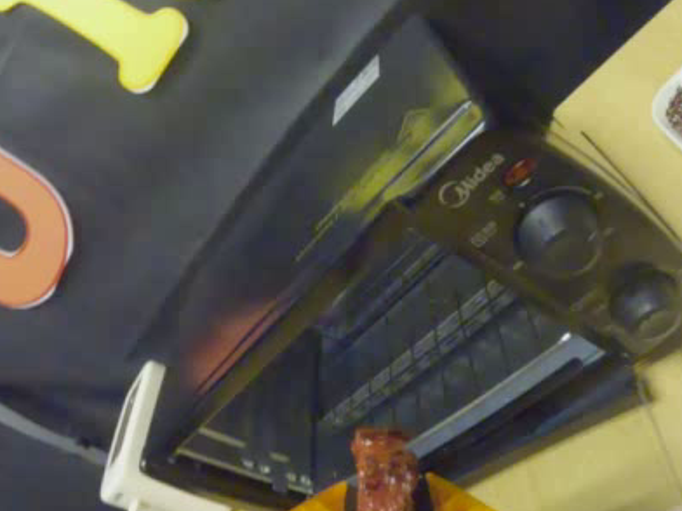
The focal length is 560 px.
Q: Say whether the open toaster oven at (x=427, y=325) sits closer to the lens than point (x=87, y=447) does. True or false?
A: True.
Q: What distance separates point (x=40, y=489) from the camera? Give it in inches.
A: 32.7
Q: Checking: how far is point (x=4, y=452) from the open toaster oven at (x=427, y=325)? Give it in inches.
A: 35.3
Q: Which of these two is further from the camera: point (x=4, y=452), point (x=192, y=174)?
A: point (x=4, y=452)
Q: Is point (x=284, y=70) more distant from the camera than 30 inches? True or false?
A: False.
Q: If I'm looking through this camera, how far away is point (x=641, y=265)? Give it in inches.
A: 8.5
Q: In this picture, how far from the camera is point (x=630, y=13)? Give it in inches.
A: 19.3
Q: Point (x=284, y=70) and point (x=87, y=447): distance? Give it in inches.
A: 31.4
